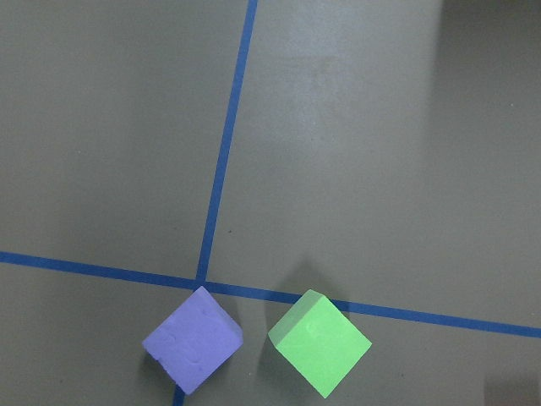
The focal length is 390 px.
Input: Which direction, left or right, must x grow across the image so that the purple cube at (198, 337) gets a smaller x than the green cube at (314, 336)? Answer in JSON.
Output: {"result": "right"}
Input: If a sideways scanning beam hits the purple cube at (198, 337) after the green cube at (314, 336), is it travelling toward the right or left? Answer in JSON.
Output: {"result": "left"}
